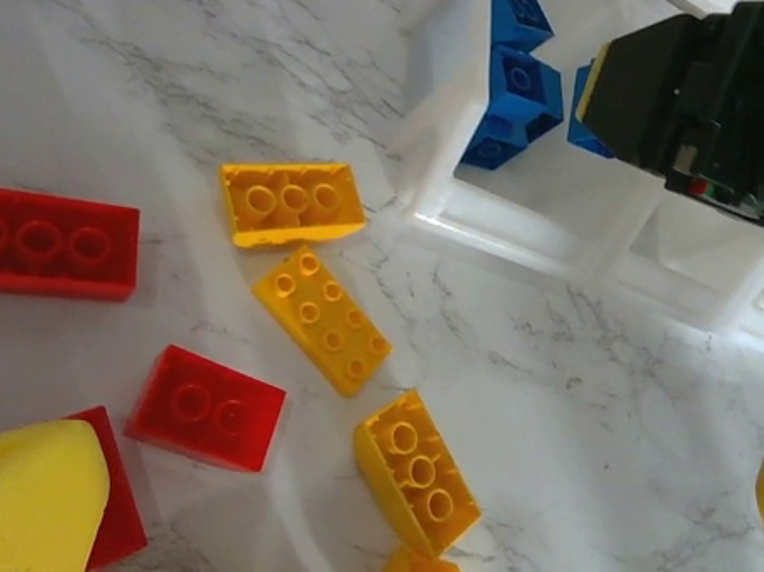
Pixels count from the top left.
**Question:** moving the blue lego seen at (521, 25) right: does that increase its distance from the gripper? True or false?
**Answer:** True.

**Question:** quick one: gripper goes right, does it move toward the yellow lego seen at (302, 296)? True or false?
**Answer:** False.

